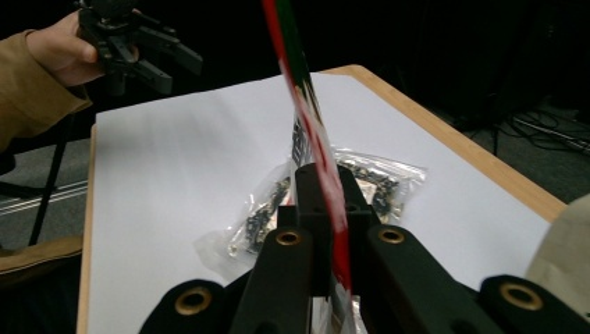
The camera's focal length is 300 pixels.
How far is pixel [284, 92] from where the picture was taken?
60.3cm.
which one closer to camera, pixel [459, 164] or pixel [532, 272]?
Pixel [532, 272].
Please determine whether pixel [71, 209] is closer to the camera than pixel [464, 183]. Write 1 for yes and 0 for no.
0
